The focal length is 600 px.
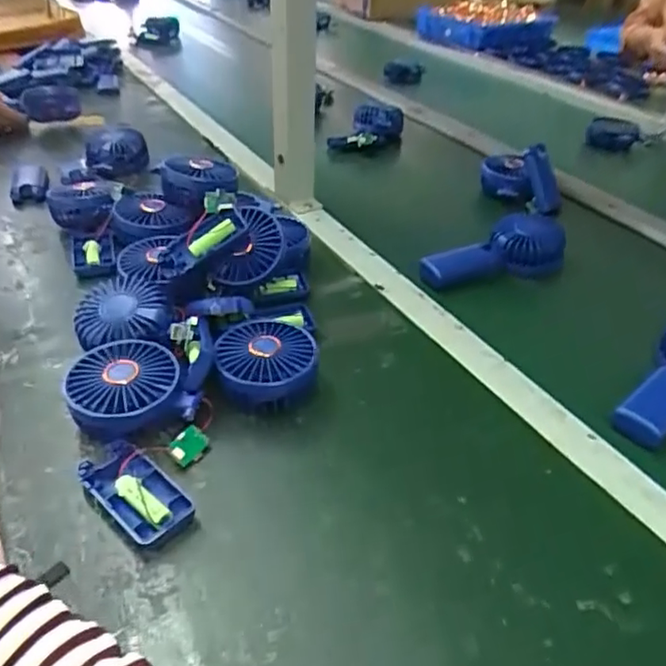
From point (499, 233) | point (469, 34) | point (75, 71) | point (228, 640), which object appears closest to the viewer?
point (228, 640)

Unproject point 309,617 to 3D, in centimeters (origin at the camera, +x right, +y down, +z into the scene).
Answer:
(-1.4, 17.5, 37.2)

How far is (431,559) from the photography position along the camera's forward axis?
1.338 feet

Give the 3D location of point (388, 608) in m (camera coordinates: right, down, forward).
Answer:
(0.035, 0.173, 0.378)

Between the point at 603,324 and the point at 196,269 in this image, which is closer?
the point at 196,269

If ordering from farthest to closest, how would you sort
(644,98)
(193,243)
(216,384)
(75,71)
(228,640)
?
(644,98), (75,71), (193,243), (216,384), (228,640)

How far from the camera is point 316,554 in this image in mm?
402

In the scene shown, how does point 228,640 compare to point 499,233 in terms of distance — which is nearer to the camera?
point 228,640

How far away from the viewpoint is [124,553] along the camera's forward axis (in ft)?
1.329

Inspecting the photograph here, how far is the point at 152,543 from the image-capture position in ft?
1.331

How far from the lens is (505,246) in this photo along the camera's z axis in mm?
707

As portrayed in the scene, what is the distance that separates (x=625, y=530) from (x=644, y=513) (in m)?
0.023

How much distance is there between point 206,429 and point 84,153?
546 mm

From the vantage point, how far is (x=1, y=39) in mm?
1269

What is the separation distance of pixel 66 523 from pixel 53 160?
1.970ft

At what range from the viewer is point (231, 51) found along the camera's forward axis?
4.758 ft

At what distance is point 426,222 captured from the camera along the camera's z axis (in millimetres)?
1014

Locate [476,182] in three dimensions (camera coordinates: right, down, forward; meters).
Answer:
(0.238, -0.250, 1.005)

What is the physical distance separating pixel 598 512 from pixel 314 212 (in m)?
0.495

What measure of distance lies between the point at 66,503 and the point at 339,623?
213 mm

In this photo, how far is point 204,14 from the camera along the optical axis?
1614 millimetres

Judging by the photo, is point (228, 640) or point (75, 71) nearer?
point (228, 640)

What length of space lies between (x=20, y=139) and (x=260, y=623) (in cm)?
84.4
